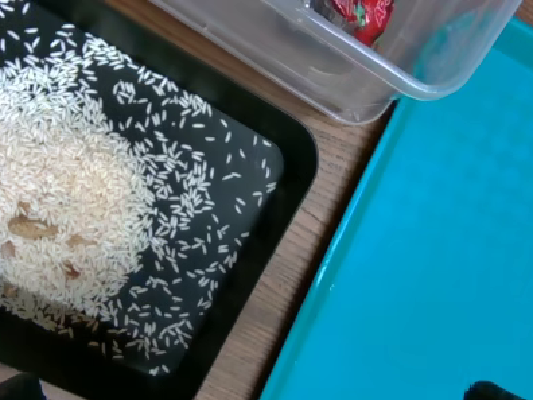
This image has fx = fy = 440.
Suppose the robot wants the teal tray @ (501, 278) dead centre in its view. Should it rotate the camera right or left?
right

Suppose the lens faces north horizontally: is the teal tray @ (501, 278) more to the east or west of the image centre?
east

